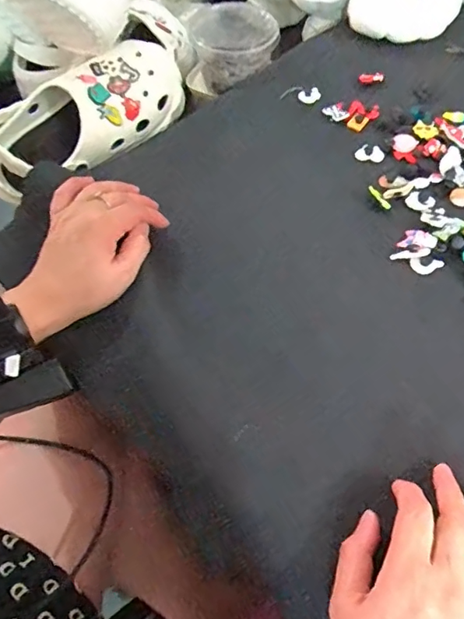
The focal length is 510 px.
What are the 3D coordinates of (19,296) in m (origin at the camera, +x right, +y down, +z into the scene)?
(-0.165, -0.011, 0.411)

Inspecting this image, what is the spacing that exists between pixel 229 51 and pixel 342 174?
236 mm

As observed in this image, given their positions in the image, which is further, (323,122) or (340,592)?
(323,122)

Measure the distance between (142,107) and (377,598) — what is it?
56.5 centimetres

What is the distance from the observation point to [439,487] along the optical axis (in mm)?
335

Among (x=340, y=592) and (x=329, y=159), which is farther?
(x=329, y=159)

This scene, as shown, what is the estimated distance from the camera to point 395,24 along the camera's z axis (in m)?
0.641

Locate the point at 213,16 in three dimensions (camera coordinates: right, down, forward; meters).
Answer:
(-0.023, -0.393, 0.667)

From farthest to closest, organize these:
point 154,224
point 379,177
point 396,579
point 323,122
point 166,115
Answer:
1. point 166,115
2. point 323,122
3. point 379,177
4. point 154,224
5. point 396,579

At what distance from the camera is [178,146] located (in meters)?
0.582

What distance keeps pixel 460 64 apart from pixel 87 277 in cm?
56.4

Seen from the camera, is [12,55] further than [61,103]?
Yes

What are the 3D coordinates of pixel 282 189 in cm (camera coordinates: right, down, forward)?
(5.5, -12.9, 53.2)

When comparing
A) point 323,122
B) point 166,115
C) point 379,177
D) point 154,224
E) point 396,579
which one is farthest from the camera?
point 166,115

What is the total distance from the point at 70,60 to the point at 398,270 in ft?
1.723

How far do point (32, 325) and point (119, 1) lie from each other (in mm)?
549

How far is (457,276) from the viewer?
1.452 feet

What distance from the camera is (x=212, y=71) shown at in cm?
65.4

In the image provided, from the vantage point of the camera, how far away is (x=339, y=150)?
0.548 m

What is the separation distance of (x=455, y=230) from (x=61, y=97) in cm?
45.8

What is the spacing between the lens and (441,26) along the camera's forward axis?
66.3 centimetres

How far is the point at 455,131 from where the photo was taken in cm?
54.2

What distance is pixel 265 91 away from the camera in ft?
2.000
